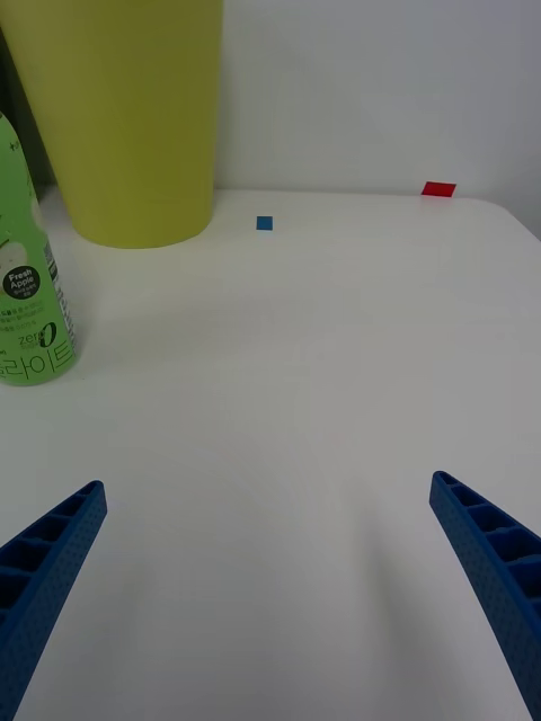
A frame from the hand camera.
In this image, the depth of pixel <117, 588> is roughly 21.0 cm.
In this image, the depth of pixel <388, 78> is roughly 51.3 cm.
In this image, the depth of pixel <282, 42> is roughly 48.5 cm.
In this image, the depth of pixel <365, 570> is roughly 22.2 cm.
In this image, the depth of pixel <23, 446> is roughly 26.8 cm.
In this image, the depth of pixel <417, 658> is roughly 19.4 cm.
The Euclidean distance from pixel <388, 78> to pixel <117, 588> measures 57.7 cm.
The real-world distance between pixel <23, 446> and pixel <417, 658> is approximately 24.1 cm.
